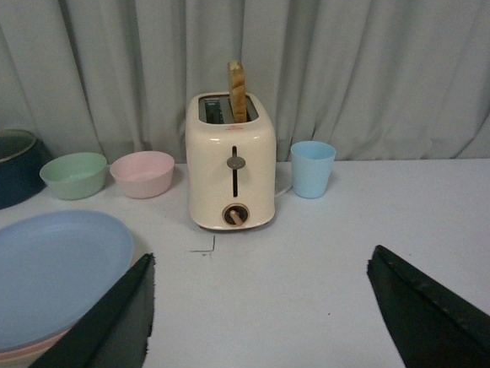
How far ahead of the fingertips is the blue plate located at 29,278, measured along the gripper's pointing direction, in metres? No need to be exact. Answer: Looks like 0.24 metres.
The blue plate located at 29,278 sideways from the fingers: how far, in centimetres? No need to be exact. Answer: From here, 26 centimetres left.
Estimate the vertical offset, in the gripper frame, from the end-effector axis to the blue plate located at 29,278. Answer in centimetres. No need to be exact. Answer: The gripper should go 26 centimetres down.
